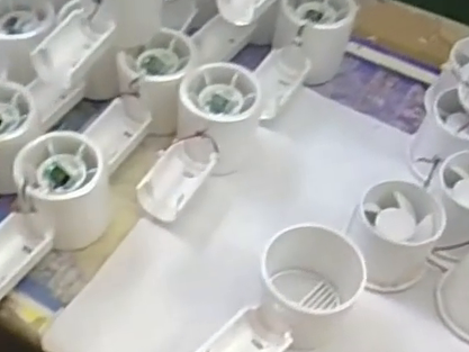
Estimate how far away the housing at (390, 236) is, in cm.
40.8
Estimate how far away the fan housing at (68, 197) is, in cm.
42.4
